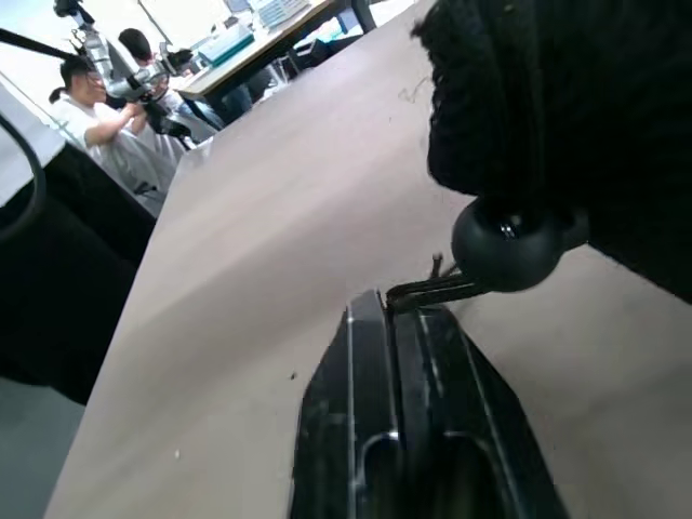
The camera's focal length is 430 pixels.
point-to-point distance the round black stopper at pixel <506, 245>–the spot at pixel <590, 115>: 2.2 centimetres
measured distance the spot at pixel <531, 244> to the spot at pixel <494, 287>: 0.9 centimetres
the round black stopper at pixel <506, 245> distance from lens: 6.9 centimetres
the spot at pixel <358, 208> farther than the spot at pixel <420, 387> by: 17.1 centimetres
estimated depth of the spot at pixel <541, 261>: 6.9 centimetres
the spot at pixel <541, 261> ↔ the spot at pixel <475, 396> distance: 2.5 centimetres
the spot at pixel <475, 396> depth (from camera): 6.2 centimetres
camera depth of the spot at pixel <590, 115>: 6.0 centimetres
